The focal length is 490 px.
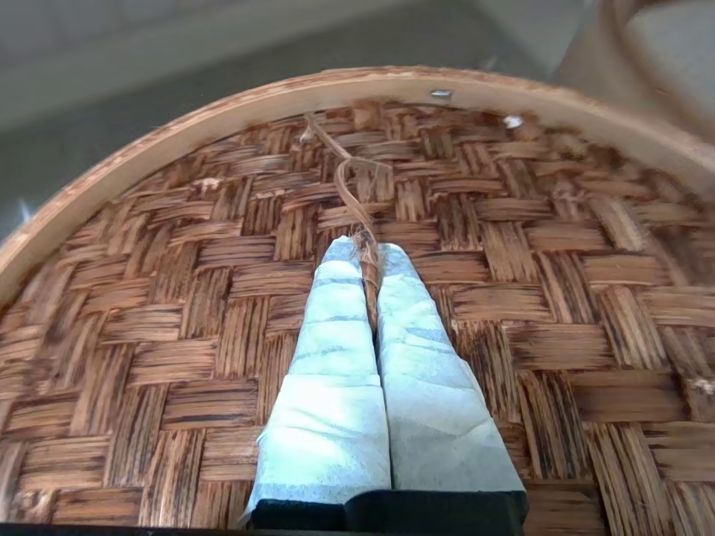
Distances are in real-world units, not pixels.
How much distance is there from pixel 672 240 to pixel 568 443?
80 mm

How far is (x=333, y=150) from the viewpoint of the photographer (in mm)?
187

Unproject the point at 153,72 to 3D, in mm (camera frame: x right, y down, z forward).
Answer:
(-291, -278, 668)

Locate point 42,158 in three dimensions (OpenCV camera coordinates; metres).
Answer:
(-0.403, -0.141, 0.589)

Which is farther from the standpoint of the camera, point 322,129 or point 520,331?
point 322,129

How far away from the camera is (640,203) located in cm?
16.9

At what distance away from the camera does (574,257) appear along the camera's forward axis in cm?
15.7

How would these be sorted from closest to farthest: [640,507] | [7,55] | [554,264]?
[640,507]
[554,264]
[7,55]

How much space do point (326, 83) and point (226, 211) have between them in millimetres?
73

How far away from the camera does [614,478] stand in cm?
11.7

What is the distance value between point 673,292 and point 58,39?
28.98 inches

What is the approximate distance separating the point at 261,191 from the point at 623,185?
0.13 meters

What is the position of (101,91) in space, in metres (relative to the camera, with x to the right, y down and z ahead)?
(-0.355, -0.246, 0.647)

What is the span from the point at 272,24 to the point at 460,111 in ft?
2.07

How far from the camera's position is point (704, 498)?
0.380ft

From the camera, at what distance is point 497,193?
174 mm

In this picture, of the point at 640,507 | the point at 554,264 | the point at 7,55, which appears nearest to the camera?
the point at 640,507

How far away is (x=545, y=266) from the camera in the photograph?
0.508 feet

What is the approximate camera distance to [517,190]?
0.575ft

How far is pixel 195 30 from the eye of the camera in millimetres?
687

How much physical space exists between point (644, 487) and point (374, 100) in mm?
163

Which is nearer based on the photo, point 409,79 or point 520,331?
point 520,331
